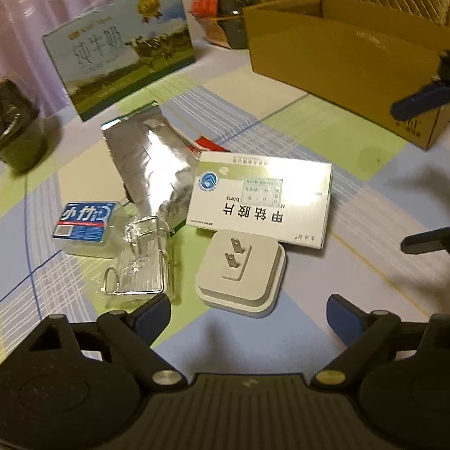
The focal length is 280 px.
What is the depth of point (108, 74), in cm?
40.1
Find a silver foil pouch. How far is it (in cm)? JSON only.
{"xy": [155, 164], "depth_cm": 26.4}
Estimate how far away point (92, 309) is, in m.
0.23
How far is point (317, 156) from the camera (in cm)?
30.3
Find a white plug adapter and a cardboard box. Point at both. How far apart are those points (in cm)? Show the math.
White plug adapter: at (240, 271), depth: about 20.0 cm
Cardboard box: at (362, 56), depth: about 26.6 cm
Gap across the image: about 27.4 cm
Depth gap = 26.6 - 20.0 = 6.6 cm
Straight-line distance = sqrt(gap across the image^2 + depth gap^2) = sqrt(27.4^2 + 6.6^2) = 28.2 cm
